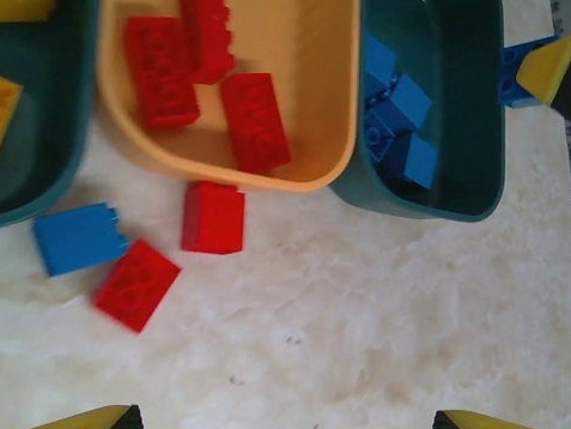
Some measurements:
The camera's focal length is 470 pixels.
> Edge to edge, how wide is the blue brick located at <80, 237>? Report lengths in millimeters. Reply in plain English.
To grasp the blue brick located at <80, 237>, the gripper must open about 39 mm.
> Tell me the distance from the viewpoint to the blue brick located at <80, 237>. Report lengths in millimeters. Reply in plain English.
The z-distance from the camera to the blue brick located at <80, 237> is 253 mm.
